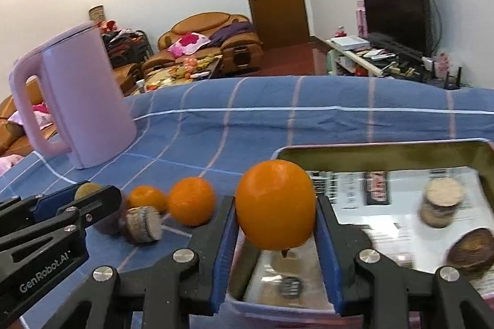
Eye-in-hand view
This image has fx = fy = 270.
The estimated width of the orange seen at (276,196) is three centimetres.
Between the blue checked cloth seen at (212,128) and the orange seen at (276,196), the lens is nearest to the orange.
